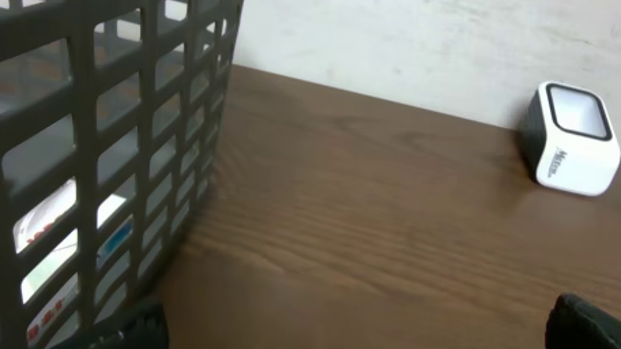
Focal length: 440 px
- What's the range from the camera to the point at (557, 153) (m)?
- Depth: 0.446 metres.
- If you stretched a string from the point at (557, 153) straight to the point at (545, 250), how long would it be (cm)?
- About 12.1 centimetres, straight-line.
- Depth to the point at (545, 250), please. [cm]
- 38.4 centimetres or so.
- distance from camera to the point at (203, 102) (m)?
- The point at (203, 102) sits about 0.261 metres away.
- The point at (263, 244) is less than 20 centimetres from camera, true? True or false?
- False
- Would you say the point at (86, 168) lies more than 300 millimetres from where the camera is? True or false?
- False
